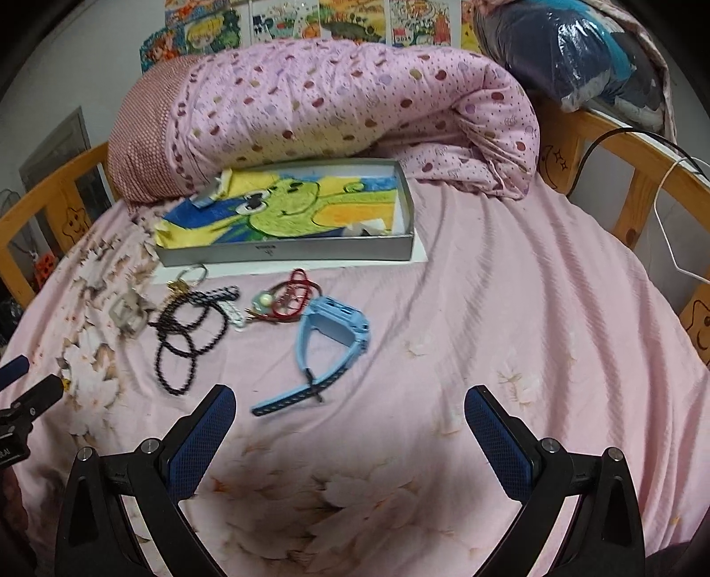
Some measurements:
From the viewpoint of this photo, the point at (188, 195) is 0.467 metres away.
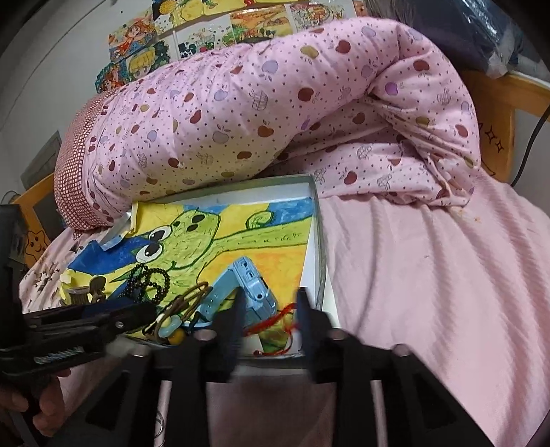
From the viewpoint of this photo, the point at (363, 240) is 0.214 metres away.
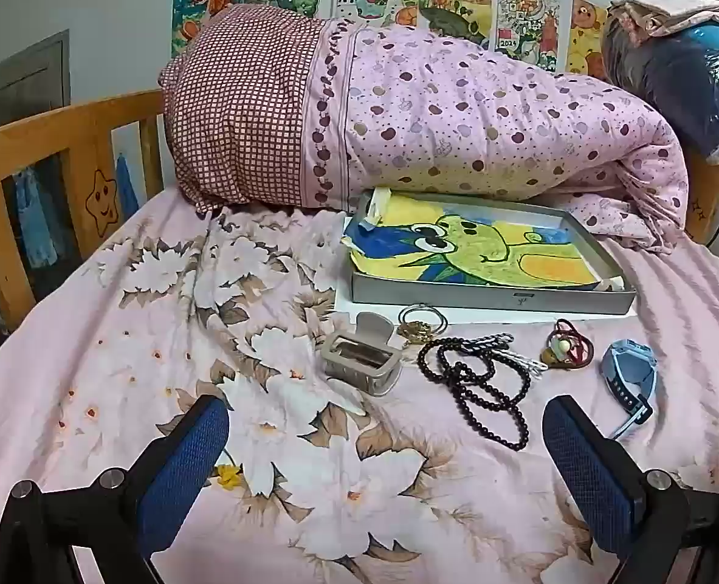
From the viewpoint of this photo, the point at (566, 281) is 0.436 metres away.
